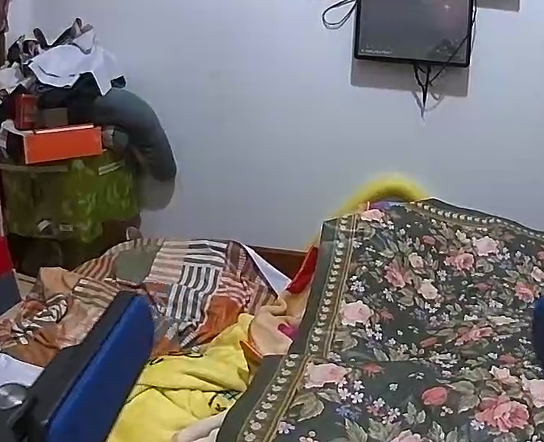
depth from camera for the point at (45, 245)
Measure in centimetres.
166 centimetres
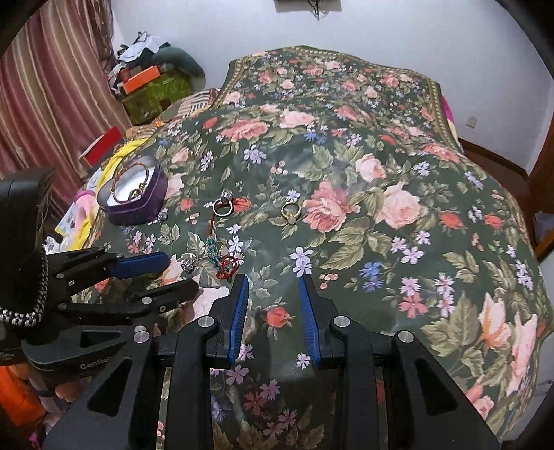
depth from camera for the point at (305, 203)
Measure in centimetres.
21 centimetres
